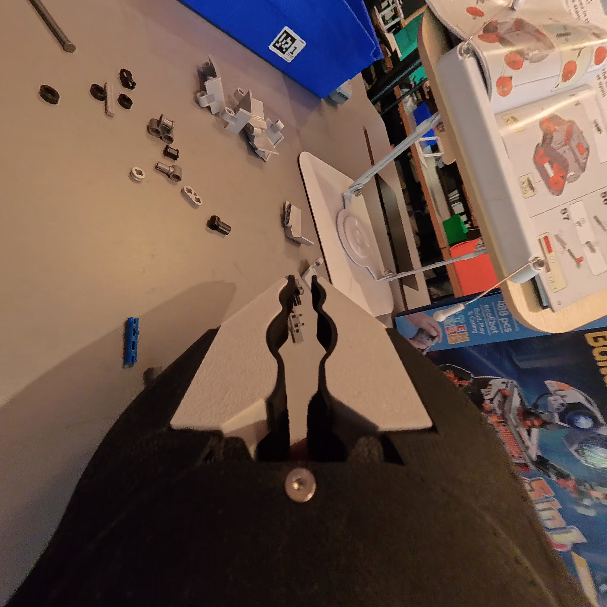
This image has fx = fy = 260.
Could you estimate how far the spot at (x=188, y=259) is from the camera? approx. 17.7 cm
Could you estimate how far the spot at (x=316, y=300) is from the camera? approx. 12.6 cm
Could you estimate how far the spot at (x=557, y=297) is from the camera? approx. 23.8 cm
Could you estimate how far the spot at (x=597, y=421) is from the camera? approx. 25.7 cm
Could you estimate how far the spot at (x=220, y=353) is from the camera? approx. 8.3 cm
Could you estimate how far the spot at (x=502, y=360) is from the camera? approx. 31.2 cm
